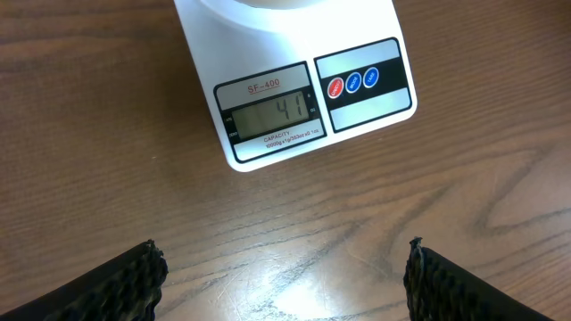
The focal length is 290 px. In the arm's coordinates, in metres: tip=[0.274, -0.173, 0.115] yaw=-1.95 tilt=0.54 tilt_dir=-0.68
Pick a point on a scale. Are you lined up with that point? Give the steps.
Scale: pixel (304, 68)
Going straight down, the gripper lands at: (257, 215)
Error right in the picture ≈ 0.030 m
Error up in the picture ≈ 0.105 m
Picture right, in the arm's axes = (cos(yaw), sin(yaw)) = (cos(-1.95), sin(-1.95)) = (-0.370, -0.929)
Picture up, in the arm's axes = (-sin(yaw), cos(yaw)) = (0.929, -0.370)
Move = error right · picture right + error up · picture up = 0.030 · (-0.370, -0.929) + 0.105 · (0.929, -0.370) = (0.086, -0.067) m
New position = tip + move = (0.274, -0.173) + (0.086, -0.067) = (0.360, -0.240) m
Length of the move = √(0.086² + (-0.067)²) = 0.109 m
Lined up (within 0.02 m)? 0.109 ≥ 0.02, so no
